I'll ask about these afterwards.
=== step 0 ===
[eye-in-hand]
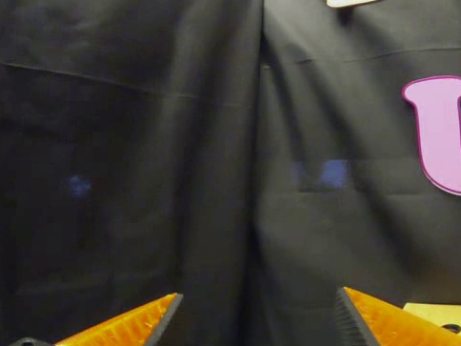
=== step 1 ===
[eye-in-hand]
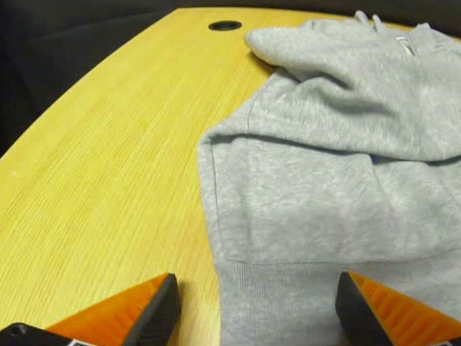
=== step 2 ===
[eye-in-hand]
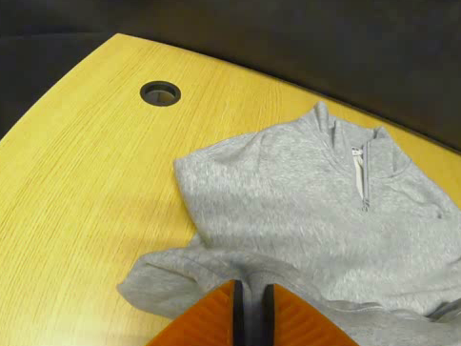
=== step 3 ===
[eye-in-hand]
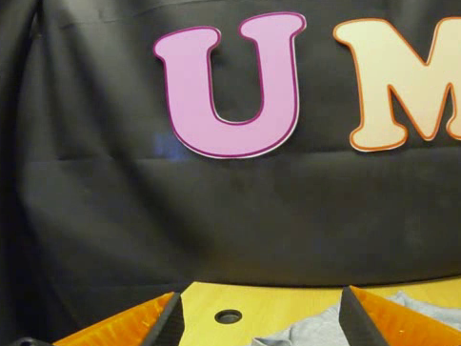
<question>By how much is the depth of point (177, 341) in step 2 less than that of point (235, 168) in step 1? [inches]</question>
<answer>4.6 in.</answer>
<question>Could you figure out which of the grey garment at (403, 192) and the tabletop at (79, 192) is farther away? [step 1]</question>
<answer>The tabletop.</answer>
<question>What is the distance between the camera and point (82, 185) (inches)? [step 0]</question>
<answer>17.5 in.</answer>
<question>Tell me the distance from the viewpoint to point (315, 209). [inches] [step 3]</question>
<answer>23.5 in.</answer>
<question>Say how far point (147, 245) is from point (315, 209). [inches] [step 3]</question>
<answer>16.3 in.</answer>
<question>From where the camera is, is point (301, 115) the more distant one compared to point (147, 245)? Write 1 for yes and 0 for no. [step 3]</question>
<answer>0</answer>
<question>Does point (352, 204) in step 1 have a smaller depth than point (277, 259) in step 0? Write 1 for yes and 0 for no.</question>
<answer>1</answer>
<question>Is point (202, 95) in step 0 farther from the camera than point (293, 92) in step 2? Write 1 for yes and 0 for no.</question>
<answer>1</answer>
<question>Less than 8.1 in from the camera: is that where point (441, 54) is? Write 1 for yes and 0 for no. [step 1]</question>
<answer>0</answer>
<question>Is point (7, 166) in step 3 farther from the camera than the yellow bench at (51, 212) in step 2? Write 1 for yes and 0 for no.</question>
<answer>1</answer>
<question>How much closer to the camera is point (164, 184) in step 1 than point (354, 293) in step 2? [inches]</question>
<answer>1.6 in.</answer>
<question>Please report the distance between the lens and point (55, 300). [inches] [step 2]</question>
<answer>7.7 in.</answer>
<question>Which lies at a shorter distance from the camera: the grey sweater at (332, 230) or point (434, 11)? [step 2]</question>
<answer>The grey sweater at (332, 230).</answer>
